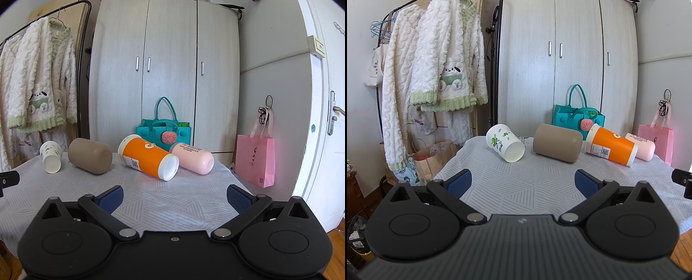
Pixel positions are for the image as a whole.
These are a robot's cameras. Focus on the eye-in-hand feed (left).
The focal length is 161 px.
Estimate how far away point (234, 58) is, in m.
1.002
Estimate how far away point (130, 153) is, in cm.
36.8
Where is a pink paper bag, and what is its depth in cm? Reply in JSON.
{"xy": [255, 161], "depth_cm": 81.3}
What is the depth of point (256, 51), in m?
0.829
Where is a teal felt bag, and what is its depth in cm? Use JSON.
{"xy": [150, 134], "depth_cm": 83.7}
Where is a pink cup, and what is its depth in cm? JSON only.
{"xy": [193, 158], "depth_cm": 38.3}
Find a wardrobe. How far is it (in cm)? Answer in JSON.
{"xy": [168, 70], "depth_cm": 94.4}
